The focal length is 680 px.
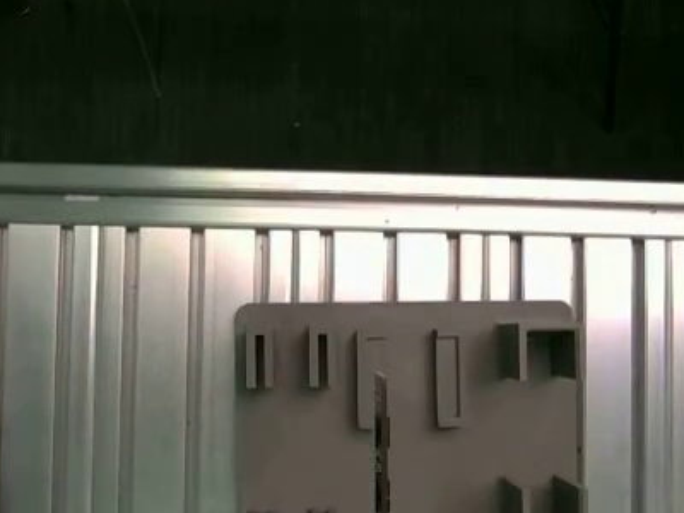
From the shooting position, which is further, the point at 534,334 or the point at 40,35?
the point at 40,35

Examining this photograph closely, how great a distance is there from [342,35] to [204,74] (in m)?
0.260

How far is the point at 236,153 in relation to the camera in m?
1.225

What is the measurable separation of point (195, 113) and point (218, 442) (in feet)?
3.037

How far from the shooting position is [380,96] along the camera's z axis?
1249 mm

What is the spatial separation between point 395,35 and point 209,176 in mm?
935

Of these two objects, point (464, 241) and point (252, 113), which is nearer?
point (464, 241)

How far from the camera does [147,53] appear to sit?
1241mm

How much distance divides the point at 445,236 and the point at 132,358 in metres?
0.206

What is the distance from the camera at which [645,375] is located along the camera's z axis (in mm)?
418

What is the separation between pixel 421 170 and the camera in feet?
4.053

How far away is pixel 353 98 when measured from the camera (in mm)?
1247

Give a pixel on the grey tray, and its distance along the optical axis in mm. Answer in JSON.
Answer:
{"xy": [469, 472], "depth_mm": 400}

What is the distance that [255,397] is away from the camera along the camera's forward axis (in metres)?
0.400

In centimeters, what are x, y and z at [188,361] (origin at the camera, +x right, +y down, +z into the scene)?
(-9.3, 6.4, 40.6)

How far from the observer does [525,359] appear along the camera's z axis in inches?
14.72

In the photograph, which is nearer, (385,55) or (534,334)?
(534,334)

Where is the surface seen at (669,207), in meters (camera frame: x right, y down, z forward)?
(0.209, -0.031, 0.434)
